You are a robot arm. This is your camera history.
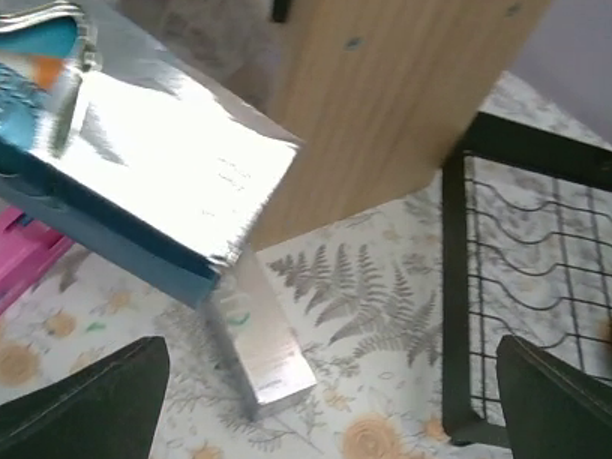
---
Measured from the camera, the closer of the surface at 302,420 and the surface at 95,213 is the surface at 95,213.
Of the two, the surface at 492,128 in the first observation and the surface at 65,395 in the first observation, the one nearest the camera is the surface at 65,395 in the first observation.
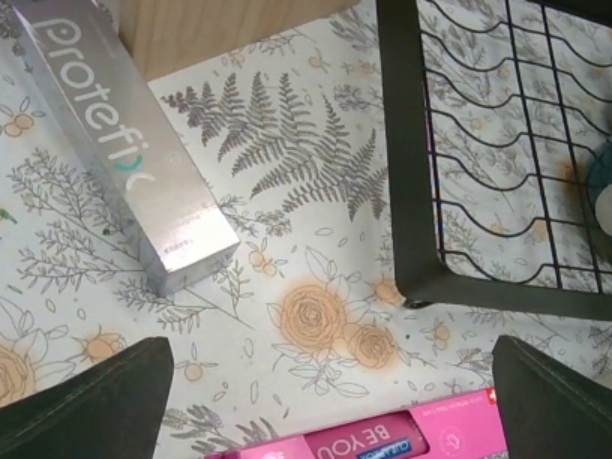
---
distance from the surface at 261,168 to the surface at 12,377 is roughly 184 mm
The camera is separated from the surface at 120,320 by 313 mm.
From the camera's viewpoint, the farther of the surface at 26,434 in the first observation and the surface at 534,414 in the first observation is the surface at 534,414 in the first observation.
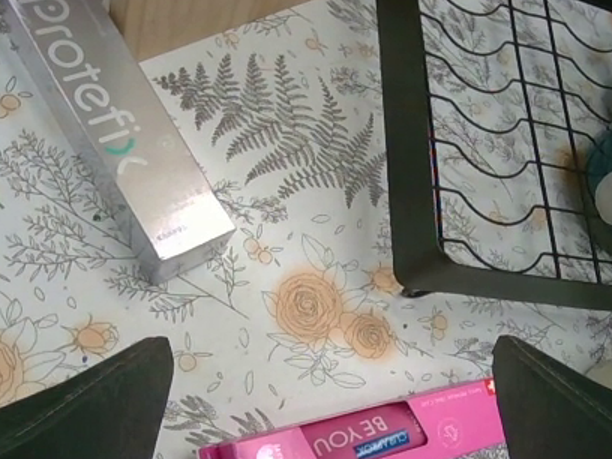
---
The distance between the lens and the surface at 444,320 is 371 mm.
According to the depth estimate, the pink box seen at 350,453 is 289 mm from the camera.
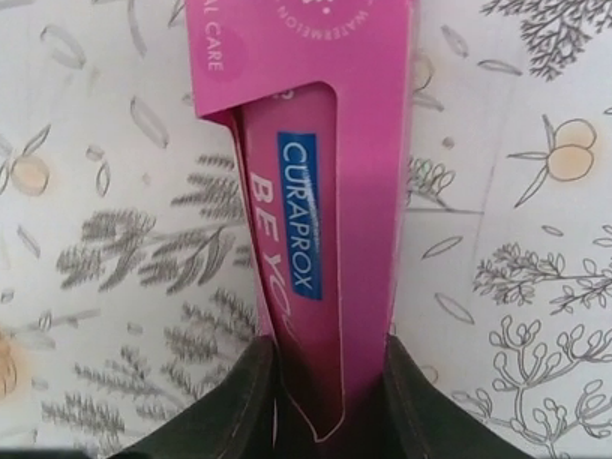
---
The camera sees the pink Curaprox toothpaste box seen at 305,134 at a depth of 102 mm.
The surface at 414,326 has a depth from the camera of 160 mm.
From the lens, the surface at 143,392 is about 175 mm away.
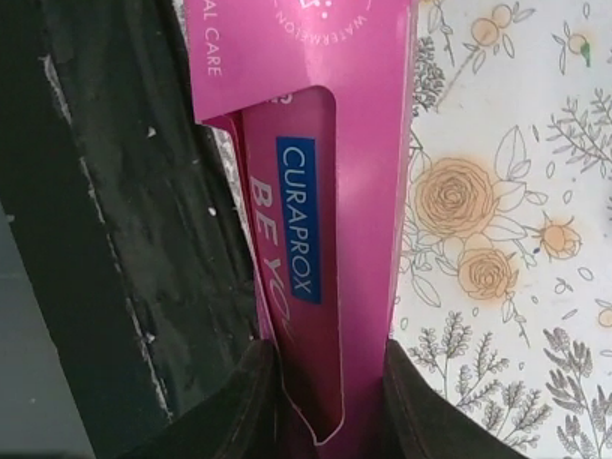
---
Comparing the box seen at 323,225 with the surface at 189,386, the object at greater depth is the surface at 189,386.
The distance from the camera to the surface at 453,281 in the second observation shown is 315 mm.
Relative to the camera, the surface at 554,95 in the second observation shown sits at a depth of 477 mm.
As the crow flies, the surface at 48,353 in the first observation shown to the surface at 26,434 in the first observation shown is 352 mm.
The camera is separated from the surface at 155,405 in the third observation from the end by 136 mm.
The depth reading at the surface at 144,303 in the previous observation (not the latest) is 164 mm.
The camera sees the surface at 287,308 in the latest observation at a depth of 118 mm.
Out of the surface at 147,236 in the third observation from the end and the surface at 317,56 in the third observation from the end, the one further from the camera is the surface at 317,56 in the third observation from the end.
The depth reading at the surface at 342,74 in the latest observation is 95 mm.
